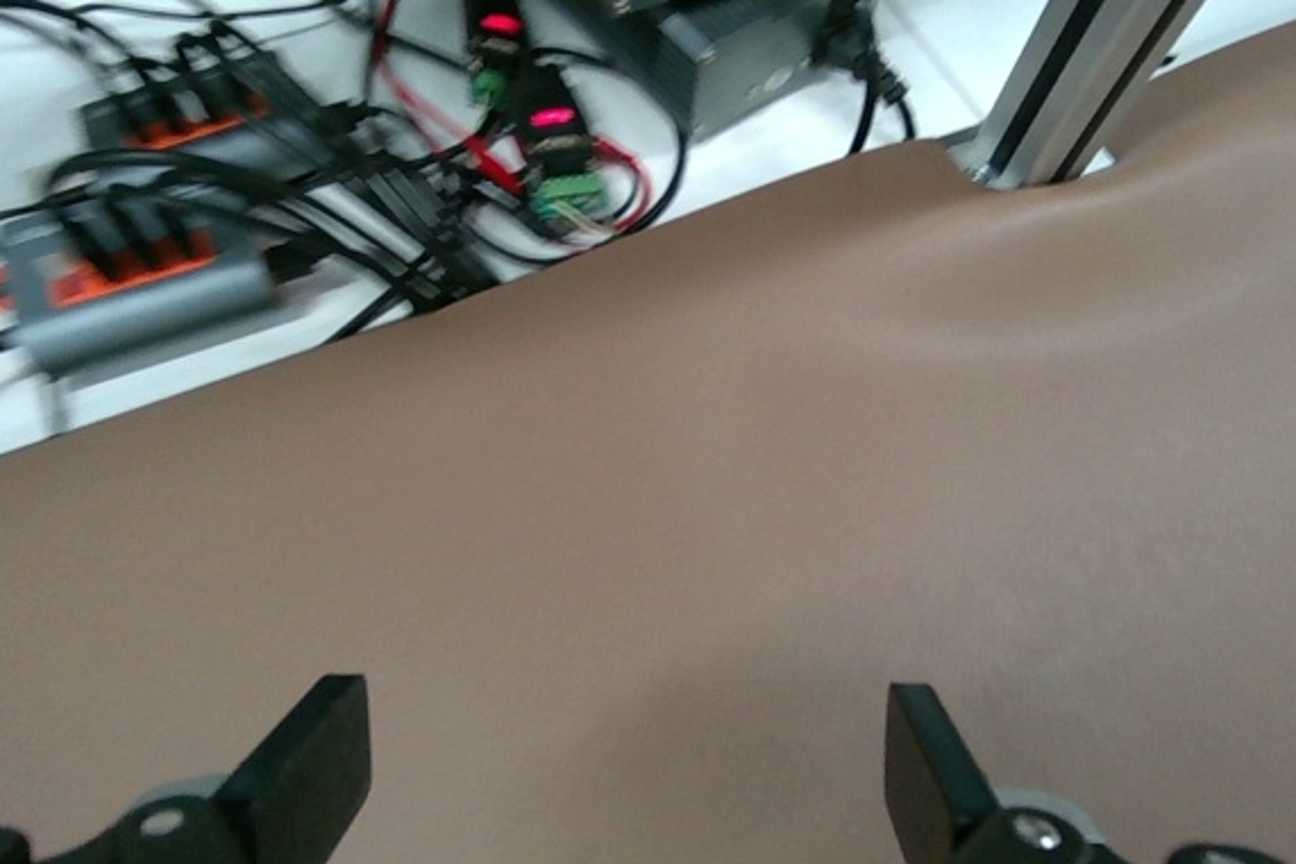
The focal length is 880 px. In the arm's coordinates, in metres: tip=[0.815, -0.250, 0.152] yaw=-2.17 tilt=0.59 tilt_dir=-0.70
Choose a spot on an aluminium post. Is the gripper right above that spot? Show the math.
Aluminium post: at (1131, 3)
Spot straight below the gripper: (626, 794)
Gap right in the image ~ 0.179 m
Gap up in the image ~ 0.254 m
Image right, in the arm's axes = (cos(yaw), sin(yaw)) = (cos(-2.17), sin(-2.17)) = (-0.564, -0.826)
Image up, in the arm's axes = (-sin(yaw), cos(yaw)) = (0.826, -0.564)
Move = gap right * image right + gap up * image up = 0.179 * (-0.564, -0.826) + 0.254 * (0.826, -0.564) = (0.109, -0.291) m
New position = tip + move = (0.815, -0.250) + (0.109, -0.291) = (0.924, -0.541) m
Distance to move = sqrt(0.109**2 + (-0.291)**2) = 0.311 m
Lined up (within 0.02 m)? 0.311 >= 0.02, so no
